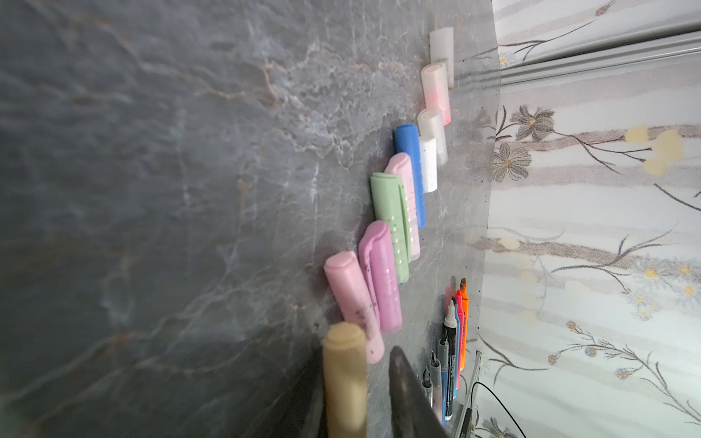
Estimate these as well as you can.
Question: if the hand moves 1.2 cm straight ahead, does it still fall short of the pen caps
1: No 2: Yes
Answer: 2

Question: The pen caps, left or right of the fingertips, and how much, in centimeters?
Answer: 1.1 cm to the right.

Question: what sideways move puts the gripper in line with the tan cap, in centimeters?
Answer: 0.3 cm to the left.

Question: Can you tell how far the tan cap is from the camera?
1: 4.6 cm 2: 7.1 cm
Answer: 2

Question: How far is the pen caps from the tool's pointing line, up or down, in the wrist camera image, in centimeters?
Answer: 1.5 cm up.

